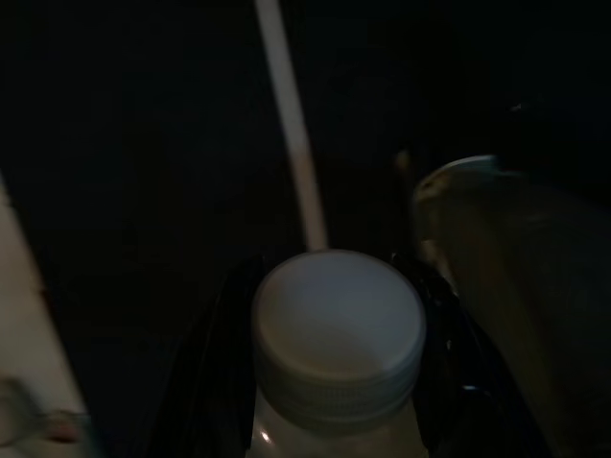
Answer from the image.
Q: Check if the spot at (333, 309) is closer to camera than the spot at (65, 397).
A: yep
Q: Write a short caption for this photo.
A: White-capped bottle in a dark scene
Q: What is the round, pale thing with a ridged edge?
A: a bottle cap
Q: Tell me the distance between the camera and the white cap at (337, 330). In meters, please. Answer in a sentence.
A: I'd estimate 0.072 m.
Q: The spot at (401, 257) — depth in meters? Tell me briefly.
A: Depth: 0.095 m.
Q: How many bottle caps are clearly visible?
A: one
